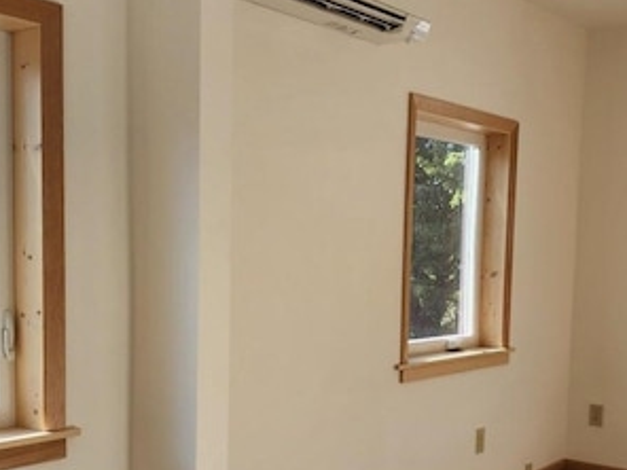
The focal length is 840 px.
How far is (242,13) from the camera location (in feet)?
9.02

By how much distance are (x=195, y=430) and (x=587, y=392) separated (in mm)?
3285

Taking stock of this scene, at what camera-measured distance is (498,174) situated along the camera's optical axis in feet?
13.9

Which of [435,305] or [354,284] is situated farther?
[435,305]

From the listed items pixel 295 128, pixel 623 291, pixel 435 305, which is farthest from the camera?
pixel 623 291

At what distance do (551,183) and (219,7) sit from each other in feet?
9.35

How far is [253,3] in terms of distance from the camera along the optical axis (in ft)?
9.11

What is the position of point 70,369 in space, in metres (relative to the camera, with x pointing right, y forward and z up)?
(-0.65, 2.19, -0.36)

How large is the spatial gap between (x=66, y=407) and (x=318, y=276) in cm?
116

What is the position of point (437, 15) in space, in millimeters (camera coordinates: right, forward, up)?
(511, 3649, 905)

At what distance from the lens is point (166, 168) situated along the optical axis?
2252mm

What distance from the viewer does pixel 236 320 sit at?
2.71 meters

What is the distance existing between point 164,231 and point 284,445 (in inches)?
41.1

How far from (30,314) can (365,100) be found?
1.63 metres

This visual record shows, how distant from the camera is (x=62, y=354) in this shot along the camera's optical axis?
2146mm

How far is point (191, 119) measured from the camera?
220cm

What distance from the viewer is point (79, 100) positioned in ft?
7.26

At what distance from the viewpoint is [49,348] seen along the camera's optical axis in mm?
2115

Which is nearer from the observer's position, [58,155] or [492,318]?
[58,155]

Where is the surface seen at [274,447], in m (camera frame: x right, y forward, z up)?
(-0.14, 2.87, -0.74)

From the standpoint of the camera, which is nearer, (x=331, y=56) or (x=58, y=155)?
(x=58, y=155)

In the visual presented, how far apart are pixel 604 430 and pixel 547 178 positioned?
1.48 m

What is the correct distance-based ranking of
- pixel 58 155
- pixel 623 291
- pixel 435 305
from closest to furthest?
pixel 58 155 < pixel 435 305 < pixel 623 291
